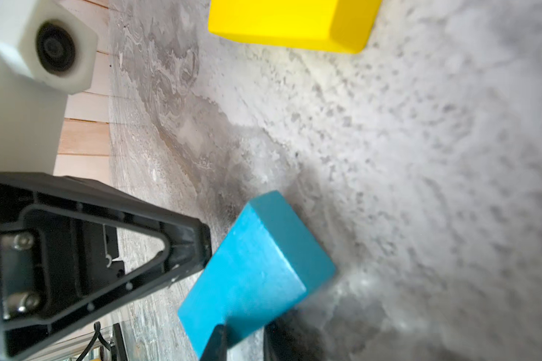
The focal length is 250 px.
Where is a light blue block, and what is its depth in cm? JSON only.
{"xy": [270, 264], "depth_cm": 7.1}
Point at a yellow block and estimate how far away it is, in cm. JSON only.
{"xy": [307, 14], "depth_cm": 5.7}
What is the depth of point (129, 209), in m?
0.10
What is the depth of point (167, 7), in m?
0.16
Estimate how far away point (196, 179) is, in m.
0.15
